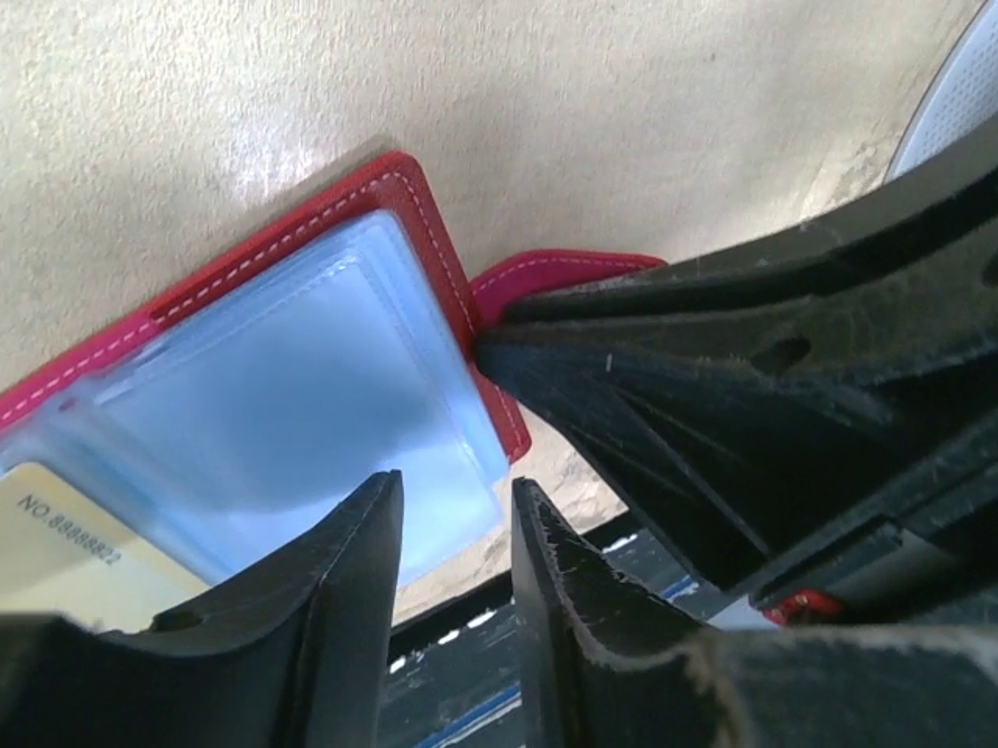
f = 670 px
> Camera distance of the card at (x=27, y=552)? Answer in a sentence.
In this image, the depth of the card at (x=27, y=552) is roughly 0.125 meters.
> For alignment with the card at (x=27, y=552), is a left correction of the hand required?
yes
